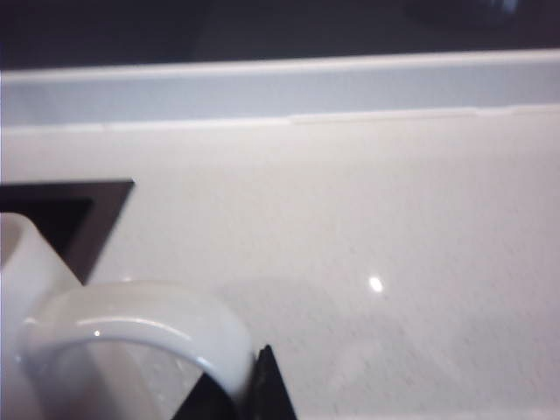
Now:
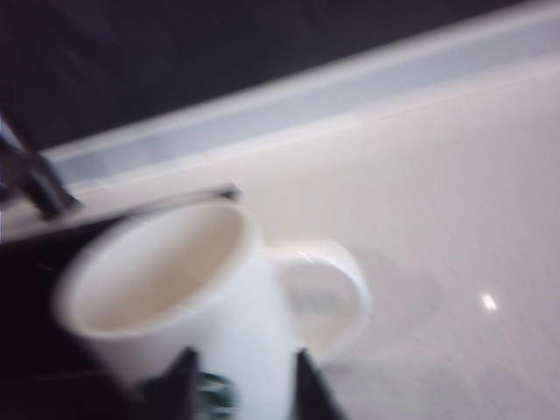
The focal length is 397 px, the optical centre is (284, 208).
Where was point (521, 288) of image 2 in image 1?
[433, 404]
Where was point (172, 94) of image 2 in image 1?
[68, 42]
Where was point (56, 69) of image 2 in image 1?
out of view
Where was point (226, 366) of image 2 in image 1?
out of view
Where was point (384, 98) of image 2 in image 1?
[322, 105]
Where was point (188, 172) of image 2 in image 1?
[77, 145]
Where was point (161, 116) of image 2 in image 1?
[50, 67]
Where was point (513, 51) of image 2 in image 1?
[459, 84]
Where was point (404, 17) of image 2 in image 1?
[359, 19]
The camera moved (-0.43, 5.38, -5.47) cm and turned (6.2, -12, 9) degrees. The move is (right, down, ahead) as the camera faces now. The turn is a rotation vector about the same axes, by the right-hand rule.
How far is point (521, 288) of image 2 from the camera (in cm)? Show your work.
In image 1: (433, 404)
Lens distortion: small
Without the rotation = (433, 404) rotated by (-6.2, 12, -9) degrees = (592, 451)
Parallax in y = 451 - 288 = 163 px
Pixels from centre = 451 - 208 = 243 px
Depth = (focal length · move down - pixels from centre · move ahead) / parallax = (397 · 5.38 - 243 · (-5.47)) / 163 = (2135.86 - (-1329.21)) / 163 = 3465.07 / 163 = 21.3 cm
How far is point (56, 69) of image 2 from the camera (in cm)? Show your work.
In image 1: out of view, so can't triangulate
Depth ≈ 48.7 cm
